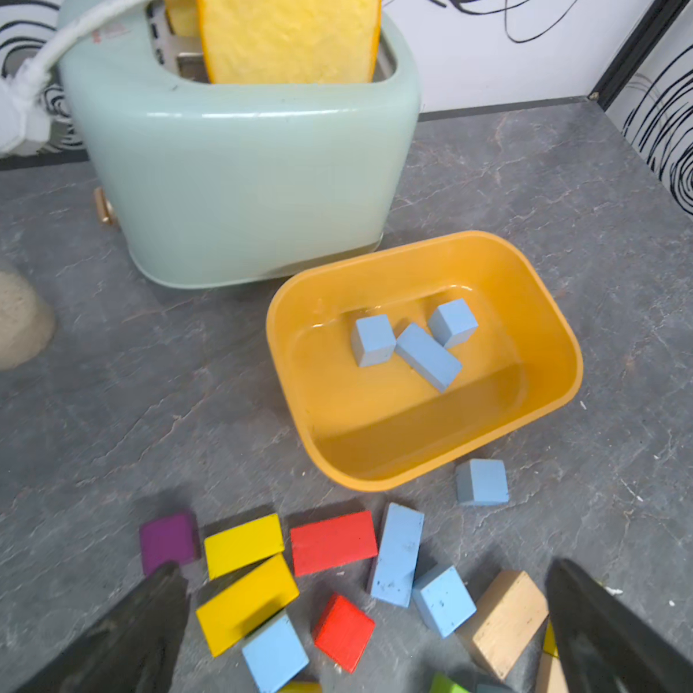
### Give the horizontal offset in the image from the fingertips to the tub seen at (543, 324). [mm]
161 millimeters right

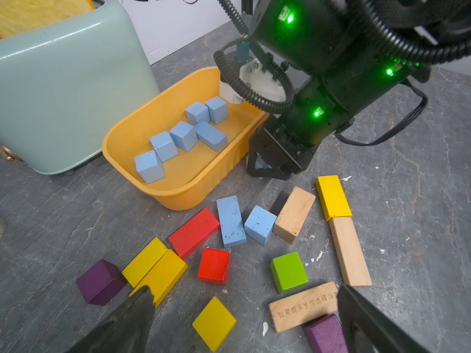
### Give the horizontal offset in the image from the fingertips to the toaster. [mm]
235 millimeters left

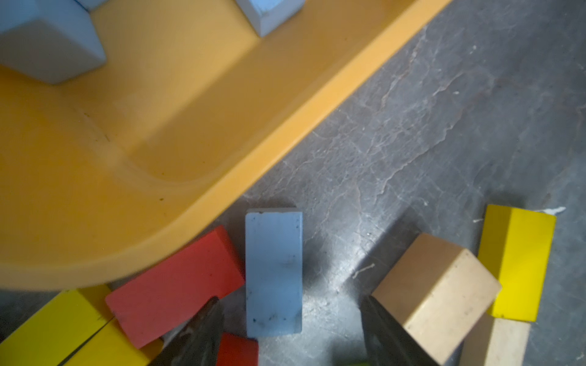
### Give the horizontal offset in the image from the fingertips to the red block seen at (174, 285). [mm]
57 millimeters left

